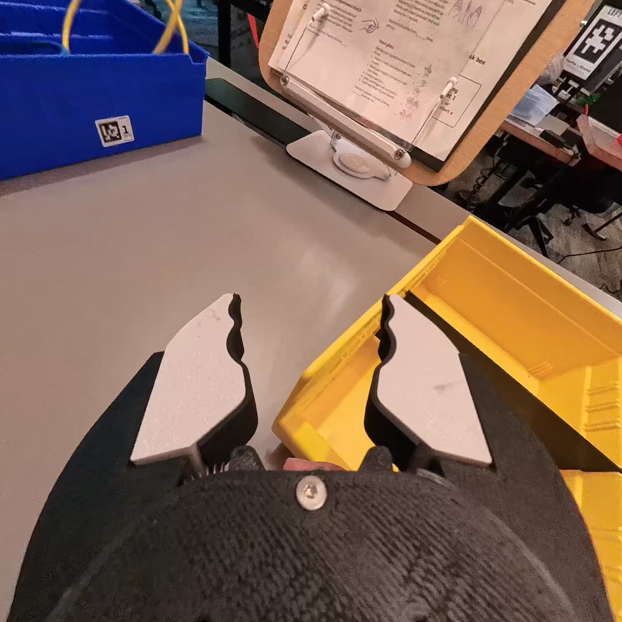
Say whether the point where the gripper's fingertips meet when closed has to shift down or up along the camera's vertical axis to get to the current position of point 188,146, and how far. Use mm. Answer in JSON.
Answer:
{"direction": "up", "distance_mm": 242}

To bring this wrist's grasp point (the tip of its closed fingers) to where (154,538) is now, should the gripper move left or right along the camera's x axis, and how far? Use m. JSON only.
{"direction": "left", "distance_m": 0.027}

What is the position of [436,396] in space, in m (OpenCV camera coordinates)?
(0.036, 0.024, 0.074)

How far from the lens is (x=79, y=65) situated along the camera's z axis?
0.835 feet

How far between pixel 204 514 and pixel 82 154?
427 millimetres

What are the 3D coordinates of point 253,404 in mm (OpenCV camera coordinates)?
(-17, 27, 76)

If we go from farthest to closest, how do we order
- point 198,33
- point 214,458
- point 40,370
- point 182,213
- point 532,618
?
1. point 198,33
2. point 182,213
3. point 40,370
4. point 214,458
5. point 532,618

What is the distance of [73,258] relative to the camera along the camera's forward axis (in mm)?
247

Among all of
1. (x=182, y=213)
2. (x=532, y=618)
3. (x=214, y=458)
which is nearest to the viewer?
(x=532, y=618)

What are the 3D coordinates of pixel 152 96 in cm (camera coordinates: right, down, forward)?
(-19.8, -26.8, 32.6)

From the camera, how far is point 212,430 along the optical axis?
6.5 cm

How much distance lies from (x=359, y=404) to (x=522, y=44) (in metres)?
0.412

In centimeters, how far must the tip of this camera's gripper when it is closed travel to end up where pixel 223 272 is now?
17.4

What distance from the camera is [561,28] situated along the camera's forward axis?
264 millimetres

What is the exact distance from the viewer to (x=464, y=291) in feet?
1.082

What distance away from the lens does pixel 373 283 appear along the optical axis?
340mm

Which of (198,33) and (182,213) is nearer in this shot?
(182,213)

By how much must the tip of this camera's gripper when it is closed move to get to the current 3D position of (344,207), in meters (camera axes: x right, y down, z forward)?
(0.054, -0.158, 0.275)

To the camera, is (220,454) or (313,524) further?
(220,454)

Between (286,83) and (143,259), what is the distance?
30.8 cm

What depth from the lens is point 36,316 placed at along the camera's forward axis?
0.211m

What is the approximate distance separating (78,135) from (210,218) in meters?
0.165

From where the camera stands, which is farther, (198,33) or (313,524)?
(198,33)

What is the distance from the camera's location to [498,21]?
278 mm

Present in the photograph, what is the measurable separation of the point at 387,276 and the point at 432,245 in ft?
0.444

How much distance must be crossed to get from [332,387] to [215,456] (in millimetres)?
186

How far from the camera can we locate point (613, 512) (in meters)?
0.177
